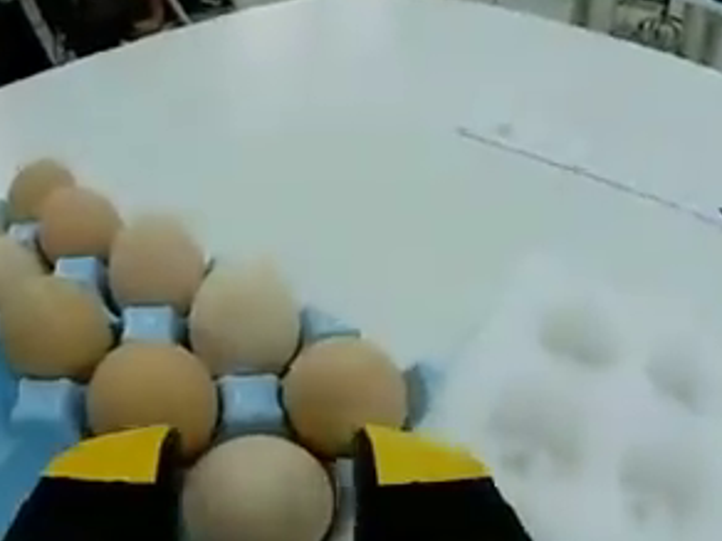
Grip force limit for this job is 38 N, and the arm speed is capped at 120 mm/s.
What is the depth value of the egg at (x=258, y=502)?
Approx. 0.120 metres
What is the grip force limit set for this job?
38 N
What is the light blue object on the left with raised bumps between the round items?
An egg carton
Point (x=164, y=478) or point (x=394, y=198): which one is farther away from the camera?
Point (x=394, y=198)
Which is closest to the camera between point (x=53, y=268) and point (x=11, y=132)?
Point (x=53, y=268)
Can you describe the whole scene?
A gripper with black and yellow fingers is reaching over a light blue carton of brown eggs on a white table. To the right is a blurry white object with several hollows in it. A thin dark line runs across the table's upper right, and the background at the top is cluttered.
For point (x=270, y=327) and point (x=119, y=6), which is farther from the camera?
Point (x=119, y=6)
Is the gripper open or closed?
Open
